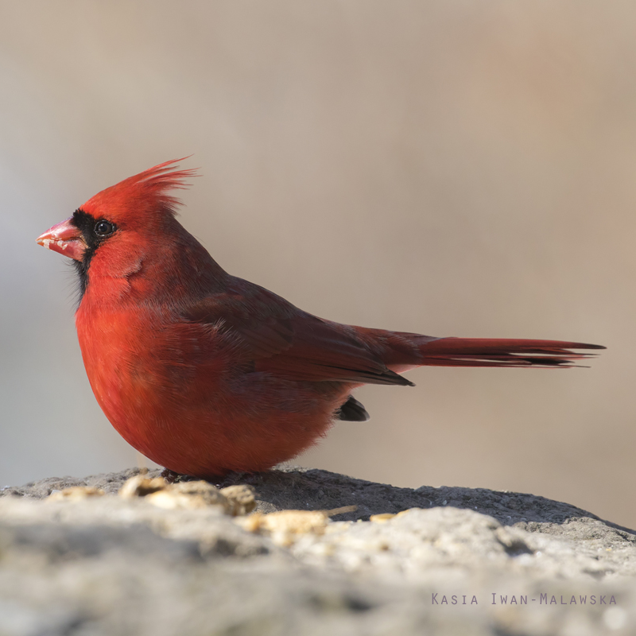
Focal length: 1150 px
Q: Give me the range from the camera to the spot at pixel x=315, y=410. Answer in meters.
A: It's roughly 0.438 meters from the lens.
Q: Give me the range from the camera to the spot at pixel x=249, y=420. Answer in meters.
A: It's roughly 0.414 meters from the lens.
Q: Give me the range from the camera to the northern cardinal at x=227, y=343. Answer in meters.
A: It's roughly 0.421 meters from the lens.
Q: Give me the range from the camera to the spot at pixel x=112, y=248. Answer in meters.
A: It's roughly 0.435 meters from the lens.
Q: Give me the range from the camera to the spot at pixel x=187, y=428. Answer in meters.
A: It's roughly 0.405 meters from the lens.
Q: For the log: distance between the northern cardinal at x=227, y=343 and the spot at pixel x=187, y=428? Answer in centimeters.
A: Roughly 3.7 centimeters in a straight line.
